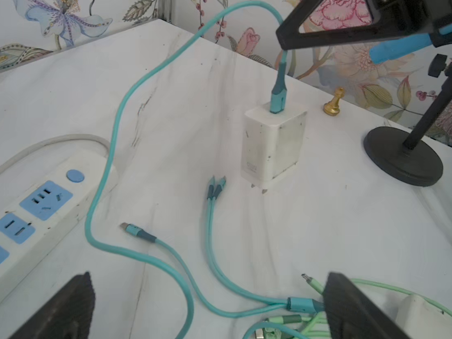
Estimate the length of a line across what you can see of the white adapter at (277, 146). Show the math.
True span ≈ 5.0 cm
Endpoints: (242, 143), (300, 148)
Apparent span = √((300 - 242)² + (148 - 143)²) = 58 px
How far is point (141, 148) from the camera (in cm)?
37.0
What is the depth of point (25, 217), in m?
0.246
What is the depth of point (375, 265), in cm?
29.7
